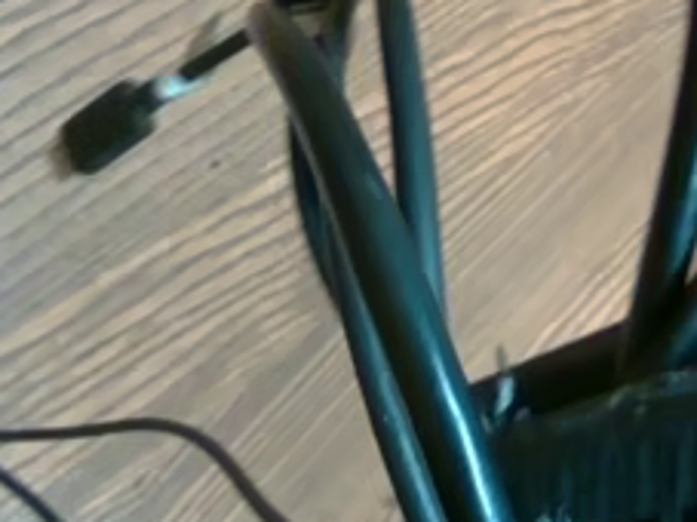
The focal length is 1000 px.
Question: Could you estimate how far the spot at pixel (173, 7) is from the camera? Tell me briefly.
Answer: The camera depth at the spot at pixel (173, 7) is 41.7cm.

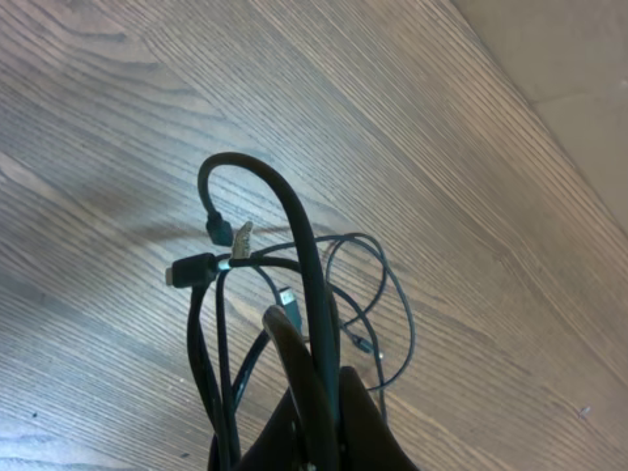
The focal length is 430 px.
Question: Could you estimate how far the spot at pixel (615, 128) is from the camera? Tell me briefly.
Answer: The camera depth at the spot at pixel (615, 128) is 45.7cm.

